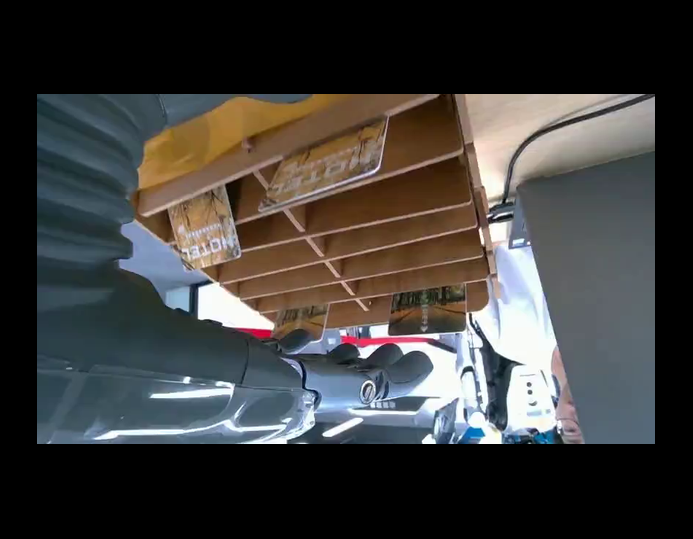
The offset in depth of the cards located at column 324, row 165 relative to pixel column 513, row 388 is -164 cm.
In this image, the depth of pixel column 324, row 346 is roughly 148 cm.
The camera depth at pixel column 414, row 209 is 17 cm.
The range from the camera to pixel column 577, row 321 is 25 cm.
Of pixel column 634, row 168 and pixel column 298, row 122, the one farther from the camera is pixel column 634, row 168.
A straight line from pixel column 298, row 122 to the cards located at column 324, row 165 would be 4 cm long.
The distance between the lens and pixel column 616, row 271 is 26 cm.
